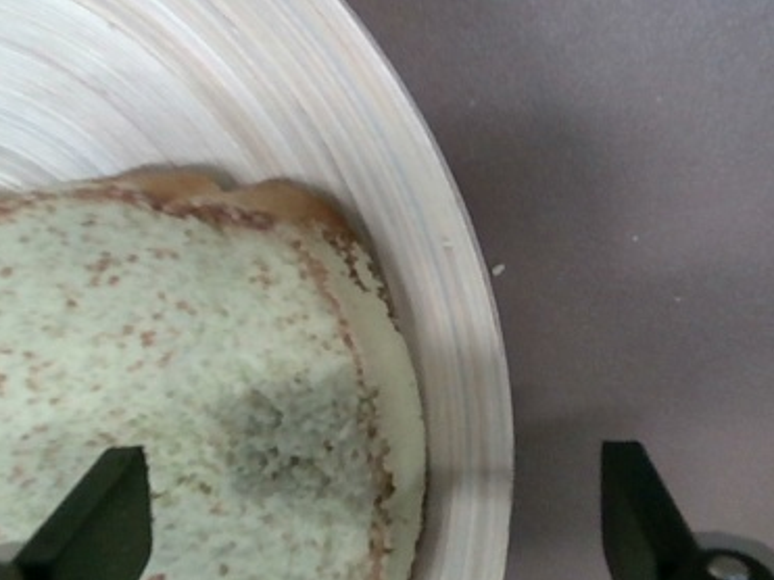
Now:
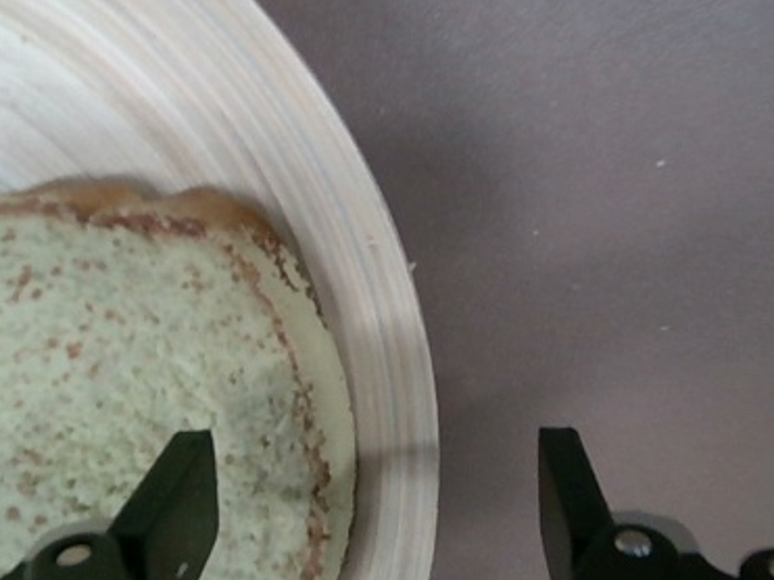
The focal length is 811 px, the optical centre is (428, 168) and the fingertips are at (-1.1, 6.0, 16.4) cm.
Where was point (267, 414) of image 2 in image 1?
[331, 418]
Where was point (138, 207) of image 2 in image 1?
[211, 198]
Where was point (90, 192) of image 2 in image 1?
[169, 181]
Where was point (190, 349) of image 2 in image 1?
[257, 345]
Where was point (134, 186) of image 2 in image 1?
[213, 176]
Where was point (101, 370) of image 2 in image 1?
[172, 360]
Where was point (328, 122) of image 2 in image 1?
[403, 114]
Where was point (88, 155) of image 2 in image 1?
[171, 142]
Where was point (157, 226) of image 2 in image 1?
[227, 218]
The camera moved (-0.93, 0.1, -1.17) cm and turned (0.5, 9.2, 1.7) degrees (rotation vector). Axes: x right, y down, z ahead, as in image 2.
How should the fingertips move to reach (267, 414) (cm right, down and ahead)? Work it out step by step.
Same point in image 1: (331, 418)
Lens distortion: small
Corrected for the turn = (331, 418) rotated by (-0.5, -9.2, -1.7) degrees = (203, 439)
Parallax in x = 203 − 267 = -64 px
Pixels from centre = 203 − 428 = -225 px
Depth = (focal length × move right − pixels from centre × move ahead) / parallax = (811 × (-0.93) − (-225) × (-1.17)) / (-64) = (-754.23 − 263.25) / (-64) = -1017.48 / (-64) = 15.9 cm
Right of the camera = (x − centre x) × depth / focal length = (267 − 428) × 15.9 / 811 = -3.2 cm
Down from the camera = (y − centre y) × depth / focal length = (414 − 168) × 15.9 / 811 = 4.8 cm
From the fingertips = (right, down, depth) − fingertips = (-3.2, 4.8, 15.9) − (-1.1, 6.0, 16.4) = (-2.1, -1.2, -0.5) cm
If I closed now, would that point be between the fingertips? maybe
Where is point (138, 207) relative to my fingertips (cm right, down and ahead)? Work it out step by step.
Same point in image 1: (211, 198)
Lens distortion: small
Corrected for the turn = (211, 198) rotated by (-0.5, -9.2, -1.7) degrees = (65, 216)
Parallax in x = 65 − 138 = -73 px
Pixels from centre = 65 − 428 = -363 px
Depth = (focal length × move right − pixels from centre × move ahead) / parallax = (811 × (-0.93) − (-363) × (-1.17)) / (-73) = (-754.23 − 424.71) / (-73) = -1178.94 / (-73) = 16.1 cm
Right of the camera = (x − centre x) × depth / focal length = (138 − 428) × 16.1 / 811 = -5.8 cm
Down from the camera = (y − centre y) × depth / focal length = (207 − 168) × 16.1 / 811 = 0.8 cm
From the fingertips = (right, down, depth) − fingertips = (-5.8, 0.8, 16.1) − (-1.1, 6.0, 16.4) = (-4.7, -5.2, -0.3) cm
If I closed now, would that point be between the fingertips? no
